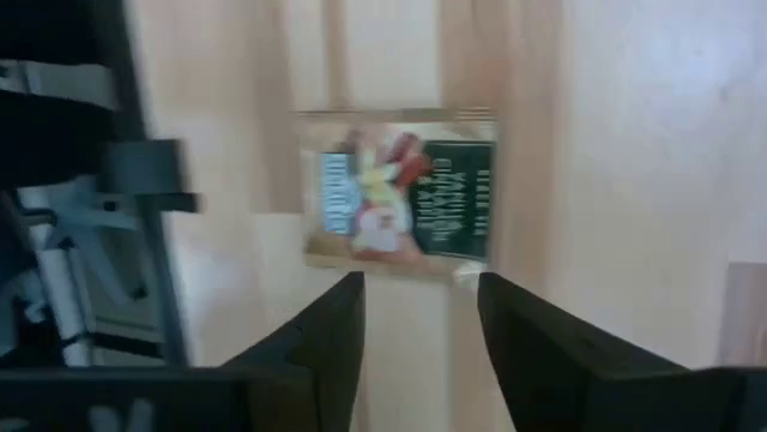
What's the vertical misalignment between the gripper heading and the cream apple sachet, seen in the wrist cam?
[a] up 1 in
[b] down 1 in

[a]

How far must the jaws travel forward to reach the level of the cream apple sachet, in inches? No need to be exact.

2 in

